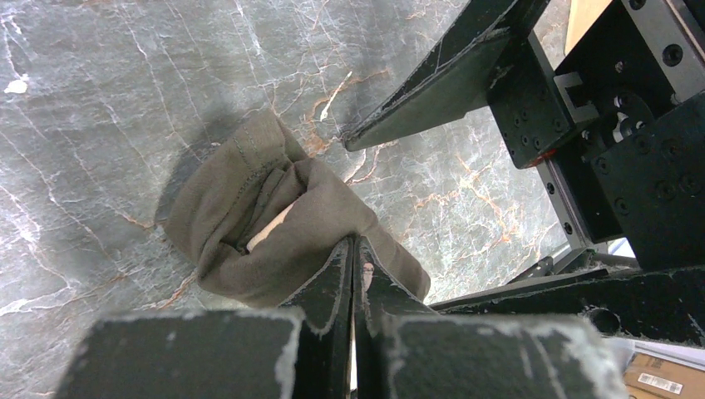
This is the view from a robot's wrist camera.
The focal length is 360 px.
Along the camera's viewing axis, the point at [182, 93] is 13 centimeters out.
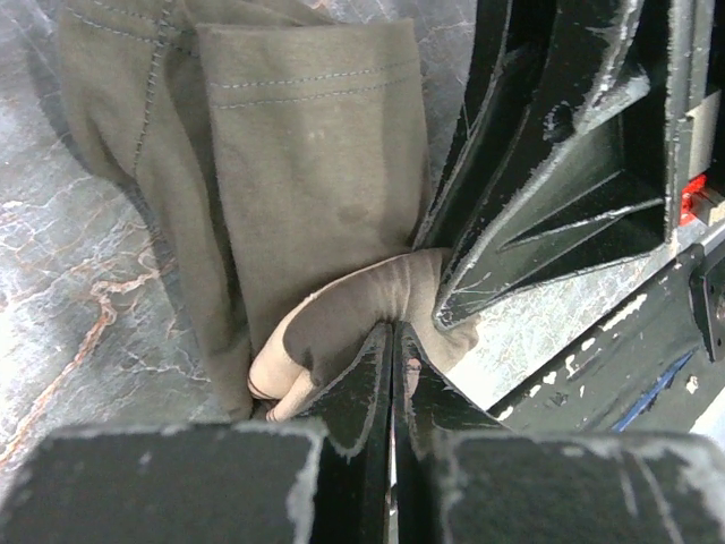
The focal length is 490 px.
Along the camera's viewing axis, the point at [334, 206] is 14 centimeters out.
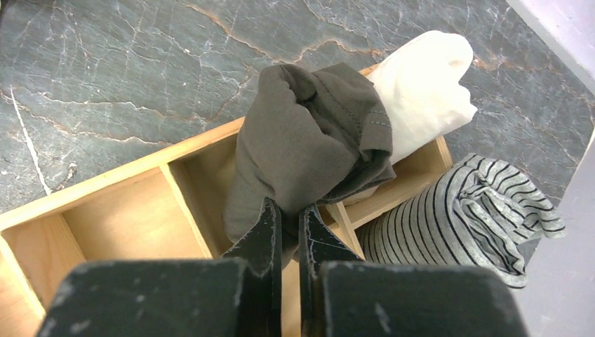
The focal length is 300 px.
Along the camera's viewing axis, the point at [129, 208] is 19 centimeters out.
